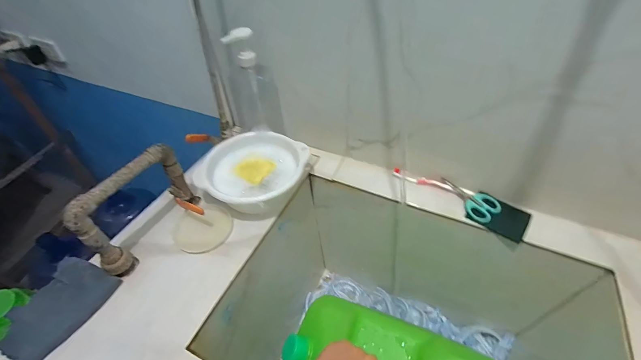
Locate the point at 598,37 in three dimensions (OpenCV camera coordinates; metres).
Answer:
(0.367, -0.189, 0.401)

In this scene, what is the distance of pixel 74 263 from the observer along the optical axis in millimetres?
541

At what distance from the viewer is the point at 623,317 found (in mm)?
468

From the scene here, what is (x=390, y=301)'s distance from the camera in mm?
883

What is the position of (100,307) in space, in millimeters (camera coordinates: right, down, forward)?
(-368, 214, 510)

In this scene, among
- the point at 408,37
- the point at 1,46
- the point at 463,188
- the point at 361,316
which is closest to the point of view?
the point at 361,316

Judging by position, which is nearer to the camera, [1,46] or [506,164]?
[506,164]

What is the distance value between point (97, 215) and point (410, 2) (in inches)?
50.92

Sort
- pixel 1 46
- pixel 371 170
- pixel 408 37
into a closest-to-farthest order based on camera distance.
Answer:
pixel 408 37
pixel 371 170
pixel 1 46

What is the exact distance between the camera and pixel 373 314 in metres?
0.46

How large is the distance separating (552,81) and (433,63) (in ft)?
0.59

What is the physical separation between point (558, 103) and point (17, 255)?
232.8 centimetres

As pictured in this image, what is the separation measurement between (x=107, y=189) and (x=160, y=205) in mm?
187

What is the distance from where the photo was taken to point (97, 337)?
0.48 meters

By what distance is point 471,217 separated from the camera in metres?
0.60

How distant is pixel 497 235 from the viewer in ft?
1.95

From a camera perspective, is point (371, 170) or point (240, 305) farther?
point (371, 170)

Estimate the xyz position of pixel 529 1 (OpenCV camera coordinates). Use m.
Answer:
(0.294, -0.251, 0.428)

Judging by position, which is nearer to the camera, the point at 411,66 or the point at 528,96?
the point at 528,96

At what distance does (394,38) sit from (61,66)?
159.0 centimetres

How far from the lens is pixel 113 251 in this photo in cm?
51.8

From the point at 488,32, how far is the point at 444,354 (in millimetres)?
483

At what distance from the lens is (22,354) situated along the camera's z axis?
17.88 inches
